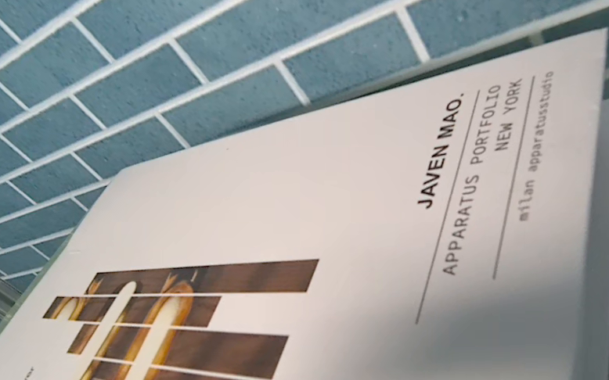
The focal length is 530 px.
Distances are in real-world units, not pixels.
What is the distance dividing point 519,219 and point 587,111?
37mm

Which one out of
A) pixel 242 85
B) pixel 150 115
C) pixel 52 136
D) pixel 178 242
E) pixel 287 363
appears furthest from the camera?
pixel 52 136

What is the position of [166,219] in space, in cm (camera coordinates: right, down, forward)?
(-6.2, 1.4, 25.6)

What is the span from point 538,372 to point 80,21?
0.378m

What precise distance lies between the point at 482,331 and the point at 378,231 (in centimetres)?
5.2

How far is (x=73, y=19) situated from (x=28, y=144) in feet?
0.586

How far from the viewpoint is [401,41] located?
12.33 inches

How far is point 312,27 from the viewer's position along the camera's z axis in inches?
12.89

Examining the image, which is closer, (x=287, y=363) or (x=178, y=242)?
(x=287, y=363)

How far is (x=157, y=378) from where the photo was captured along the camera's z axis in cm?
18.3

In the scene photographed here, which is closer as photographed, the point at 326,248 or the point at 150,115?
the point at 326,248

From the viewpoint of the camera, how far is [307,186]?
200 mm

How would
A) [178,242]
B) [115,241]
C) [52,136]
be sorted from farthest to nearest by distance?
[52,136]
[115,241]
[178,242]

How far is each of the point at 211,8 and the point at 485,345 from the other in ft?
0.942

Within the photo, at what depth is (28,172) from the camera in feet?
1.841

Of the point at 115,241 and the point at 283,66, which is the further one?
the point at 283,66

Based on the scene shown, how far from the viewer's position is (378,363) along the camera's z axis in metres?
0.124

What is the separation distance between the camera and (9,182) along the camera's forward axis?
23.12 inches

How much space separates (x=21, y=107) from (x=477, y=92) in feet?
1.418

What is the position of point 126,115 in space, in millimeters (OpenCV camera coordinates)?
(-138, -54, 445)

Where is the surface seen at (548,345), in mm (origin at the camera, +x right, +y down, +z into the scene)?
(48, 29, 98)

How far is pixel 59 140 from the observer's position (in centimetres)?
50.3

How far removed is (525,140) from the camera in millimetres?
144
